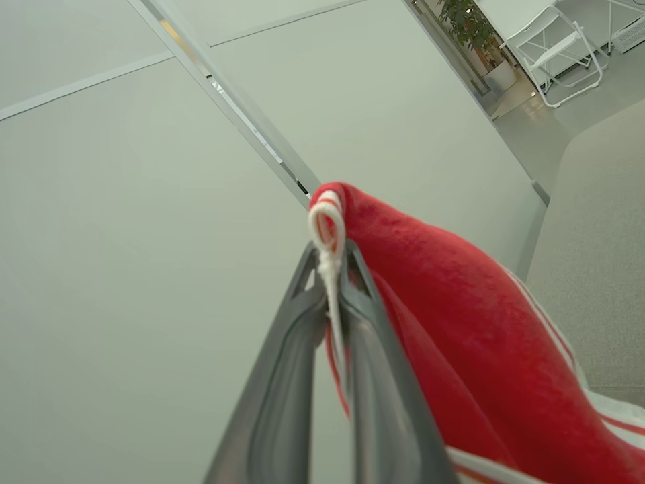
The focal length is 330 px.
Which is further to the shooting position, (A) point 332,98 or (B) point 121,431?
(A) point 332,98

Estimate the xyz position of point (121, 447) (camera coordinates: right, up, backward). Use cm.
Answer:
(-30.3, -30.9, -46.1)

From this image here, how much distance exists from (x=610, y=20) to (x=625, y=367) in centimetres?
328.7

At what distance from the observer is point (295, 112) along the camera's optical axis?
0.771 meters

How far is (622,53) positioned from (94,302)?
12.339 feet

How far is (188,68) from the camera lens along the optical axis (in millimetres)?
654

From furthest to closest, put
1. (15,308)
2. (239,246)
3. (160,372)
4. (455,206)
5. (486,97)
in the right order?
1. (486,97)
2. (455,206)
3. (239,246)
4. (160,372)
5. (15,308)

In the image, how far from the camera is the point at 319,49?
0.861 metres

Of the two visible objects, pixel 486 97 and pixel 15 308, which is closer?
pixel 15 308

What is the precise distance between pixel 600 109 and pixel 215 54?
2678 mm

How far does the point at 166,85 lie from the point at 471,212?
94.7cm

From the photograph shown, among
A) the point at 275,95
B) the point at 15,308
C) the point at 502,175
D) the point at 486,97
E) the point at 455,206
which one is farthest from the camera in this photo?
the point at 486,97

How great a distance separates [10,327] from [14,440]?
15.0 centimetres

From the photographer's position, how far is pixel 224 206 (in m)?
0.633

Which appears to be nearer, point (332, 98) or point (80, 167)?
point (80, 167)

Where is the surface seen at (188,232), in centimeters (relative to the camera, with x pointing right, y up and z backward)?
(-24.1, 1.7, -58.5)

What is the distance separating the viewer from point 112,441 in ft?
1.498

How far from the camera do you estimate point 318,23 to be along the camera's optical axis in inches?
34.76

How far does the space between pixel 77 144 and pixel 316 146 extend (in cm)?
47.2

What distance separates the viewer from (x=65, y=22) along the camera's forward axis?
1.791 feet

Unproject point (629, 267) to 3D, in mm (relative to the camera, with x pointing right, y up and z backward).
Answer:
(547, -45, -554)

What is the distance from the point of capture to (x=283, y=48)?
79.4 cm

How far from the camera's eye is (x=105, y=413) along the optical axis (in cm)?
45.9
